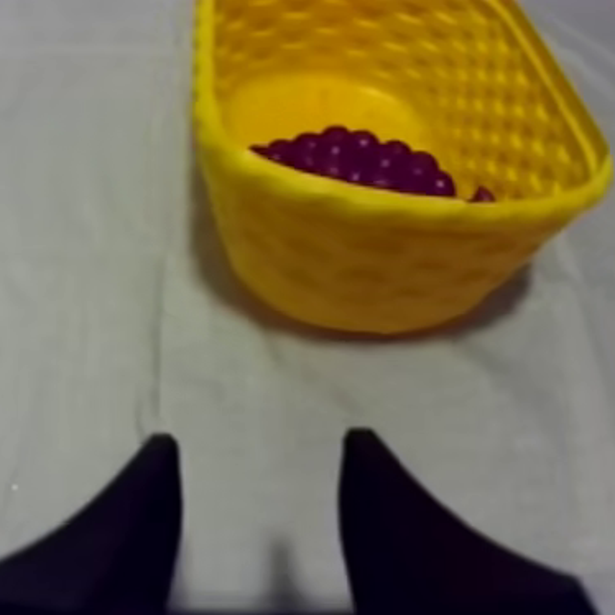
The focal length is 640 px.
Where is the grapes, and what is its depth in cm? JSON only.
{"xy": [362, 158], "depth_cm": 29.9}
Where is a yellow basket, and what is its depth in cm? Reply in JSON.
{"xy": [405, 260], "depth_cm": 23.6}
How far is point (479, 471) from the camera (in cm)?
27.3
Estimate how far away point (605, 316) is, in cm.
33.4
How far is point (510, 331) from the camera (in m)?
0.316
